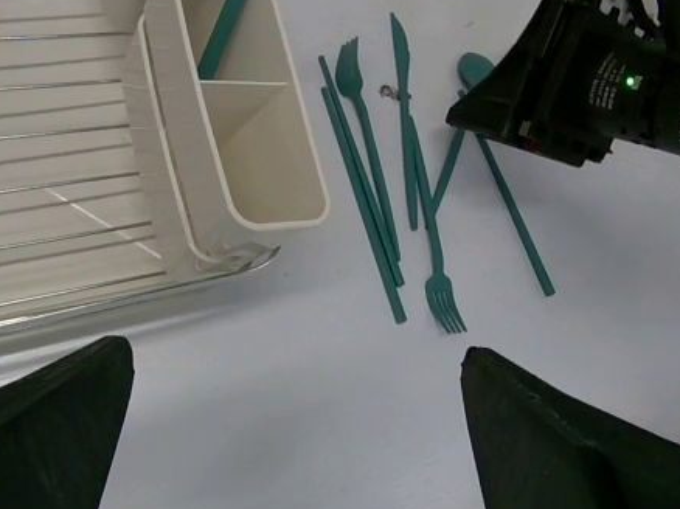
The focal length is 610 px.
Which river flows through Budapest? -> The Danube flows through Budapest.
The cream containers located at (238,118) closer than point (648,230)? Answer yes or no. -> yes
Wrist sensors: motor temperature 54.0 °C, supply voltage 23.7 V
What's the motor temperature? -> 54.0 °C
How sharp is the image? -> Slightly soft and grainy
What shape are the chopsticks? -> The chopsticks are long, thin and straight.
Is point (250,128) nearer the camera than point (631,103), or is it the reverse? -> point (250,128)
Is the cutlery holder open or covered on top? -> Open on top
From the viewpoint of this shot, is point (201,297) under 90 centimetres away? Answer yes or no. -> yes
